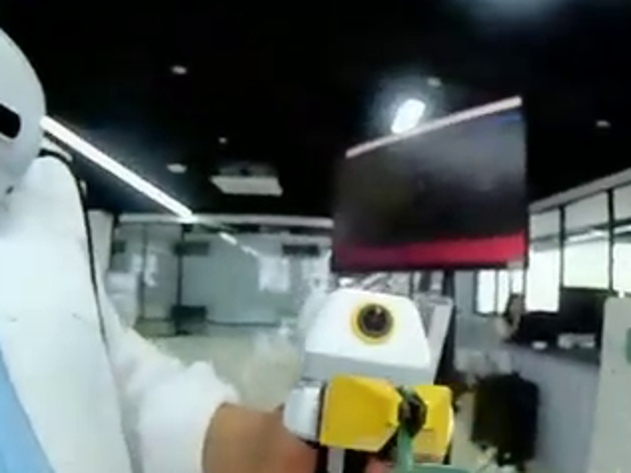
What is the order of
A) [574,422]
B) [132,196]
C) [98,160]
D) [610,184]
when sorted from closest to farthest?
[574,422] → [610,184] → [98,160] → [132,196]

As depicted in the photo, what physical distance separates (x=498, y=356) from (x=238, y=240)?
371.6cm

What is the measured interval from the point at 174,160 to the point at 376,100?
2.542 metres

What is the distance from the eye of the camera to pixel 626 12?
161.7 centimetres

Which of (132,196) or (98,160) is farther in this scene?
(132,196)

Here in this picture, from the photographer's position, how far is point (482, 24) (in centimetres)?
206.3

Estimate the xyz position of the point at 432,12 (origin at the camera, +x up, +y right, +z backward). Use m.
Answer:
(1.254, 0.569, -2.045)

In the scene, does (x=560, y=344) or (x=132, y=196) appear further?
(x=132, y=196)

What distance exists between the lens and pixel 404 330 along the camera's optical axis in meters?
0.248

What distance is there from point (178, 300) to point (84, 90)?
3.153m

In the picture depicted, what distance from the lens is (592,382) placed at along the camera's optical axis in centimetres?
180.6

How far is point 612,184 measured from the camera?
382.0 centimetres

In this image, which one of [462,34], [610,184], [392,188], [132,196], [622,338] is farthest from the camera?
[132,196]

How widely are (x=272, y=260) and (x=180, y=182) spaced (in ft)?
5.174

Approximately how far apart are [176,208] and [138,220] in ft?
2.174

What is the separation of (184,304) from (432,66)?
4.250 m

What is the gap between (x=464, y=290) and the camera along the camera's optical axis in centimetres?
525.3

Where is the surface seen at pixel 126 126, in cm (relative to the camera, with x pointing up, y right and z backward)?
(107.8, -185.5, -372.5)

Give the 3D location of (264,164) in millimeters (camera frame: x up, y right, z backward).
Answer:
(788, -574, -4605)

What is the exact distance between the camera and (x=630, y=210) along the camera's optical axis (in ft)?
11.796

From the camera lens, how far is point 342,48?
2.493m

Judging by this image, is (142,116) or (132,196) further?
(132,196)

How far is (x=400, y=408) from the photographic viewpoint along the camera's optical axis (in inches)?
4.53
